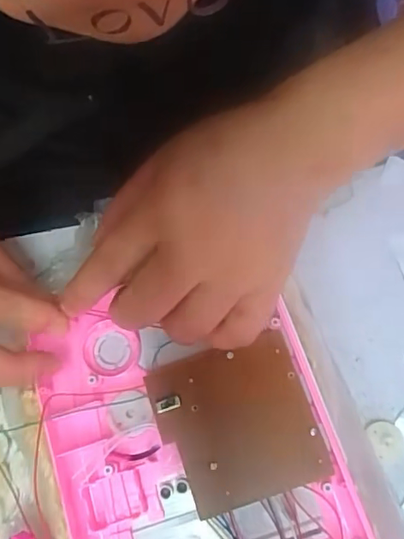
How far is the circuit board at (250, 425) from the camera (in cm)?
25.3
